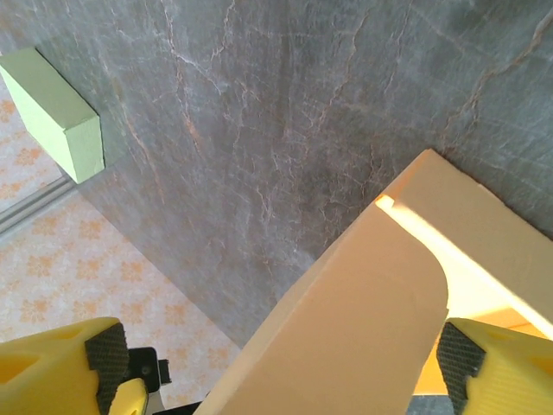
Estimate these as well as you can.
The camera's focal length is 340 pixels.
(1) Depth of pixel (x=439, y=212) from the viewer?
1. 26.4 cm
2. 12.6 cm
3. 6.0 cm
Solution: 2
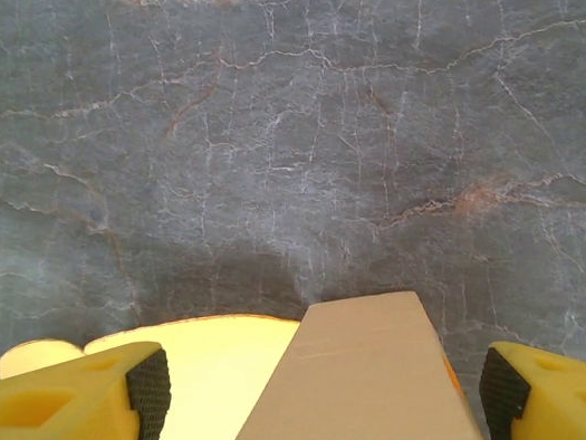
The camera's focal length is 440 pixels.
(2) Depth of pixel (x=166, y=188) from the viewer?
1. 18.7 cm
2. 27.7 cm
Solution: 1
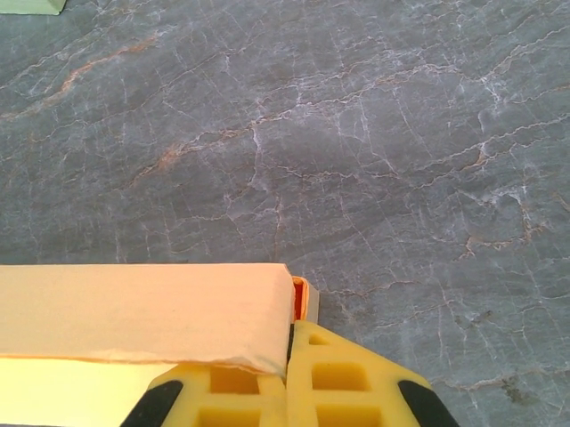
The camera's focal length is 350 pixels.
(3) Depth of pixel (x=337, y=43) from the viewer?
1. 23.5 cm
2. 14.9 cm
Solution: 1
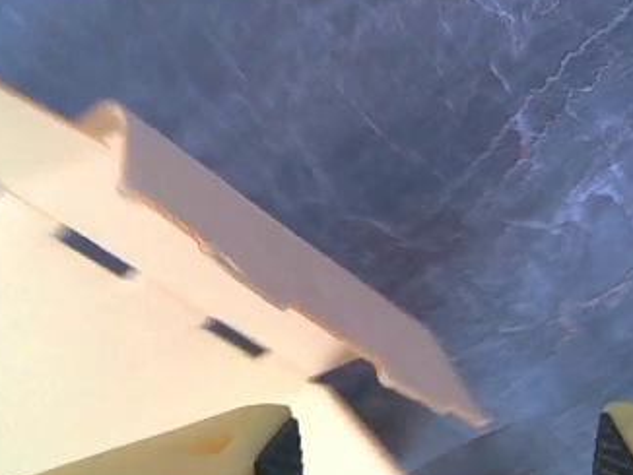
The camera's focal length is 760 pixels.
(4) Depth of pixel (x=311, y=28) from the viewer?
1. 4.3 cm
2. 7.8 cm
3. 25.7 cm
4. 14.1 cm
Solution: 3
